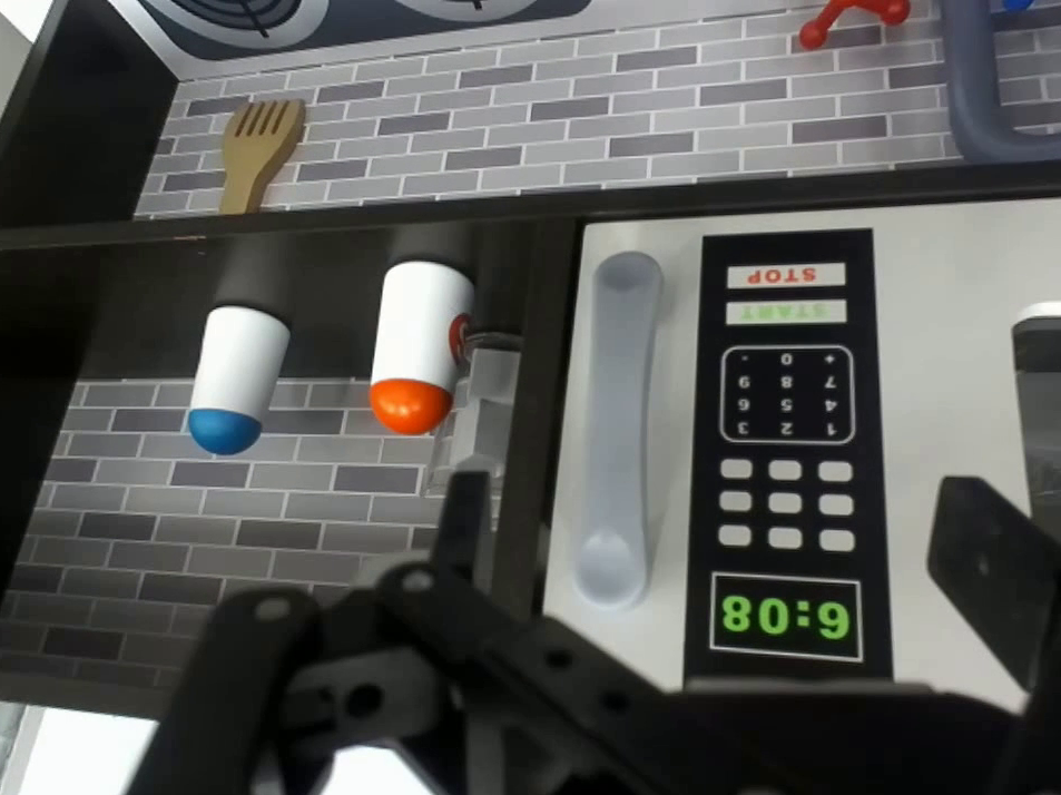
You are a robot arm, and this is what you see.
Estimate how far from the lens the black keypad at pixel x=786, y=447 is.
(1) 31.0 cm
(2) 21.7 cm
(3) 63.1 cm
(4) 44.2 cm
(2)
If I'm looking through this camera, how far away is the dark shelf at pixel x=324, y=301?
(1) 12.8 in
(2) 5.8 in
(1)
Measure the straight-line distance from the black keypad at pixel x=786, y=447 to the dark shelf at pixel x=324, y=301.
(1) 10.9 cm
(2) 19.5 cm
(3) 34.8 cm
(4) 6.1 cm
(2)
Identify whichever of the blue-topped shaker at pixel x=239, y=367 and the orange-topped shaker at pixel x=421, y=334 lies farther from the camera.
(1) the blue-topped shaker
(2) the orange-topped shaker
(1)
